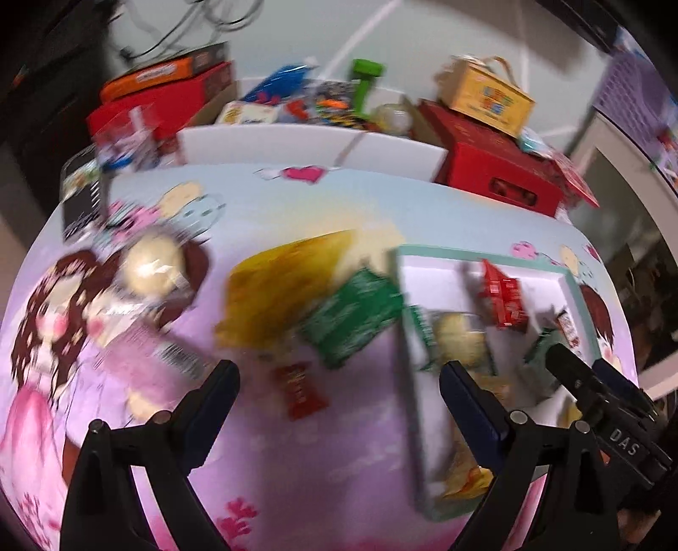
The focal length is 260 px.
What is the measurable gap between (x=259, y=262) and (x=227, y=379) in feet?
0.272

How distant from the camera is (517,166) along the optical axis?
381 mm

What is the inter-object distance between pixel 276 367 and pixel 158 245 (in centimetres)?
14.4

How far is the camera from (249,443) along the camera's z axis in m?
0.156

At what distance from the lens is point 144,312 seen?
186 millimetres

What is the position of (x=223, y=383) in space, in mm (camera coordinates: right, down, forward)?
(-44, 35, 90)

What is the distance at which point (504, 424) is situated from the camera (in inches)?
2.47

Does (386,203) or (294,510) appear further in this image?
(386,203)

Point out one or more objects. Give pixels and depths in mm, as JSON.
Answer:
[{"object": "glossy yellow bag", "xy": [284, 288], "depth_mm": 153}, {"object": "green packet", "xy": [352, 314], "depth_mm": 186}, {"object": "cartoon-printed tablecloth", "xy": [297, 466], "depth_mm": 153}]

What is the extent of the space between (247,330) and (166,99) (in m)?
0.496

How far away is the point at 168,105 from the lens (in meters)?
0.318

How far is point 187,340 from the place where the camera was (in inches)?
7.24

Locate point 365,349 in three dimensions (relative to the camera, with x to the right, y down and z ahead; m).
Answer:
(0.023, 0.046, 0.206)

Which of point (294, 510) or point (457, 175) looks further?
point (457, 175)

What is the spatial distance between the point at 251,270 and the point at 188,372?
3.20 inches

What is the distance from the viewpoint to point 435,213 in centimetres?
30.7

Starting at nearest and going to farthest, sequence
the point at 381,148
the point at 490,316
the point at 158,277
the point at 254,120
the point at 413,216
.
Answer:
1. the point at 158,277
2. the point at 490,316
3. the point at 413,216
4. the point at 381,148
5. the point at 254,120

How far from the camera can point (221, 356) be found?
0.184 metres
